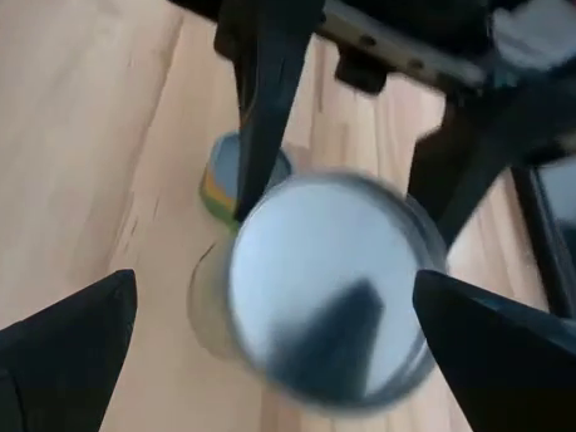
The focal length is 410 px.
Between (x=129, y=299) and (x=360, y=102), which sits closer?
(x=129, y=299)

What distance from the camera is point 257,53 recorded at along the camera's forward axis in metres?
0.12

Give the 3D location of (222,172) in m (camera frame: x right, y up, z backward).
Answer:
(-0.045, 0.030, -0.275)

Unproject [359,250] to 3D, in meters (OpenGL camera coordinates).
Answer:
(0.021, -0.010, -0.123)

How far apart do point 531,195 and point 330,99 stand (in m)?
0.24

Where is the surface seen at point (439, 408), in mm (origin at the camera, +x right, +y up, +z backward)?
(107, -138, -303)

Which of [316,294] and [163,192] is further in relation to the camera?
[163,192]

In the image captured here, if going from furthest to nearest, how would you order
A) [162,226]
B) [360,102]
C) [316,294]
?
[360,102] > [162,226] > [316,294]

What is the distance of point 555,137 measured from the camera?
0.481 feet

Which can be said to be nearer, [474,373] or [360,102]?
[474,373]

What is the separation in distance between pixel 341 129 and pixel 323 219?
288 millimetres

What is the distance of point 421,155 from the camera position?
0.17m

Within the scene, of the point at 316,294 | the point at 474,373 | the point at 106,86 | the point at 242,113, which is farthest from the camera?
the point at 106,86

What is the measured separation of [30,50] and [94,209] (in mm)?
140

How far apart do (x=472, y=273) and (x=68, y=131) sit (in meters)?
0.36

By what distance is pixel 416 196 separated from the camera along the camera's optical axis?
16.0cm

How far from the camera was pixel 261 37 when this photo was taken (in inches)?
4.88

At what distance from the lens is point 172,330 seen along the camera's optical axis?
241mm

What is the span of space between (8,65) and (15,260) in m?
0.15

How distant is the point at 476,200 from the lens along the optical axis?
0.466 ft

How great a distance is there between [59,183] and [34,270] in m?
0.06

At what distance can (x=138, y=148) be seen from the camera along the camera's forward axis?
0.29 meters

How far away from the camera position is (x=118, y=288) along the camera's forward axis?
8.7 cm
